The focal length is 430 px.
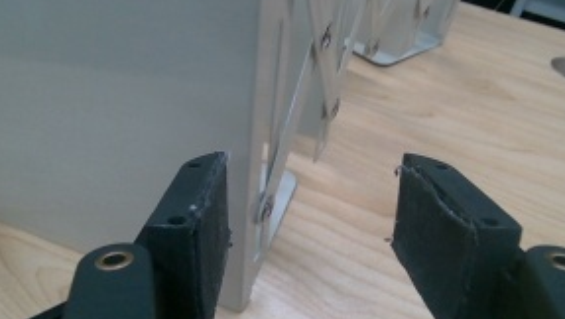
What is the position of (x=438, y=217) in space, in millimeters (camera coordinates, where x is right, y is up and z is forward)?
(31, -11, 84)

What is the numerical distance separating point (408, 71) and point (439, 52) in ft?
0.173

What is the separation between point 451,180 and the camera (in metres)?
0.089

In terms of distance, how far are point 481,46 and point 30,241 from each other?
1.236 feet

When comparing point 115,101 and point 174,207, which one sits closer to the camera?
point 174,207

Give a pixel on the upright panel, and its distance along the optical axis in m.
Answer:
[79, 75], 0.135 m

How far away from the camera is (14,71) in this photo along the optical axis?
0.464ft

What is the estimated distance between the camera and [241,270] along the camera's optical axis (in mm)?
157

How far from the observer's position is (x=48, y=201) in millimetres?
175

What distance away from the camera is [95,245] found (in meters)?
0.181

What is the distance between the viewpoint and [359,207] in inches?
8.69

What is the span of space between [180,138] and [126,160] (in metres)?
0.030

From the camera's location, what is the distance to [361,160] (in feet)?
0.819

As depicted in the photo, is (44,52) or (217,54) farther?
(44,52)

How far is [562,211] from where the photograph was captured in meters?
0.234

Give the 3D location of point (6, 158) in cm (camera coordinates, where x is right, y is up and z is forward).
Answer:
(-11.0, 0.0, 16.8)

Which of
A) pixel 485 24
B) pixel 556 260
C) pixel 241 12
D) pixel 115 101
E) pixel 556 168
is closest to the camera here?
pixel 556 260
